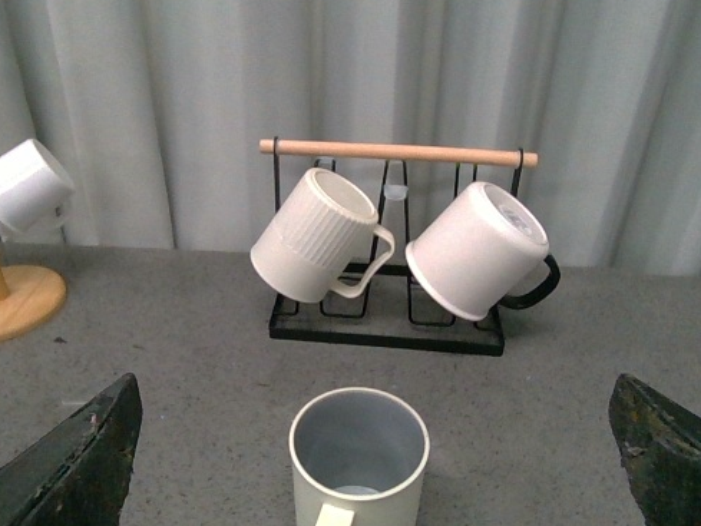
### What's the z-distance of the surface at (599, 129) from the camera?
62.2 cm

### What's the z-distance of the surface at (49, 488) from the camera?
6.8 cm

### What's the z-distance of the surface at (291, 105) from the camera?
60.7 cm

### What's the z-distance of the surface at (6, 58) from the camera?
57.4 cm

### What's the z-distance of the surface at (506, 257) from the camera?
45.7 cm

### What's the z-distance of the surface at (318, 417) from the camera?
36.3 cm

